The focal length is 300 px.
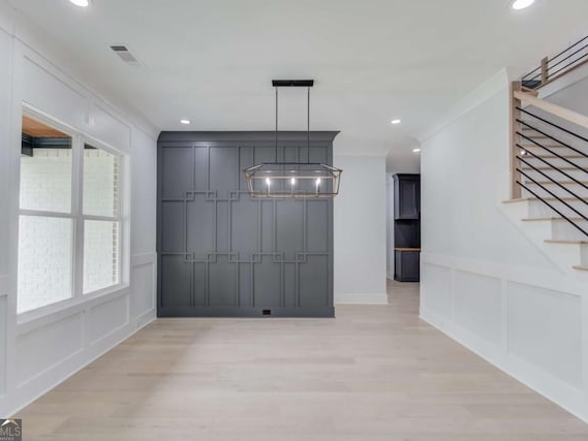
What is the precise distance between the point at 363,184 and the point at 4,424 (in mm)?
5391

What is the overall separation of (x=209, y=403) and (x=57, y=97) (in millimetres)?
2841

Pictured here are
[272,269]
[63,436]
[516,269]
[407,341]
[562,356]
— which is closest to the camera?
[63,436]

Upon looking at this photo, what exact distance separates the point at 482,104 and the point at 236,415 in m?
3.77

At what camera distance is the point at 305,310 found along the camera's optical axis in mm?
4722

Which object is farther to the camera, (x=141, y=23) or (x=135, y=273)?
(x=135, y=273)

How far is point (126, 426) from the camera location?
80.8 inches

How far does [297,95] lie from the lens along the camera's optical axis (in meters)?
3.42

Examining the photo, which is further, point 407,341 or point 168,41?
point 407,341

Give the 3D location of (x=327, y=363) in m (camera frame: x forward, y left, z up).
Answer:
(3.08, -0.33, -1.44)

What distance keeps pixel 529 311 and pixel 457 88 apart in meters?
2.30

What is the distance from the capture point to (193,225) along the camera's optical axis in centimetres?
472

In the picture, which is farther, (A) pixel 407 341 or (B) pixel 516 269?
(A) pixel 407 341

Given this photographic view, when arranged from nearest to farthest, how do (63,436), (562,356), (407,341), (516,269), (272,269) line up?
(63,436), (562,356), (516,269), (407,341), (272,269)

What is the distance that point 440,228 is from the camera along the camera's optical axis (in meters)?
4.25

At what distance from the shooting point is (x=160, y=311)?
464 cm

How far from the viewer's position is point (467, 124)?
3.60 m

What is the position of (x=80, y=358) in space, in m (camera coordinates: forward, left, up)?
(2.86, 2.06, -1.33)

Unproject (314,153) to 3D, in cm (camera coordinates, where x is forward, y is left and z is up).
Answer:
(481, -32, 107)

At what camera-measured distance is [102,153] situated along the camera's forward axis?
11.1ft

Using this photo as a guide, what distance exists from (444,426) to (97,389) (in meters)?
2.71

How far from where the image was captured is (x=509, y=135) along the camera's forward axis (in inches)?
114

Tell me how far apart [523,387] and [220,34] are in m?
3.84
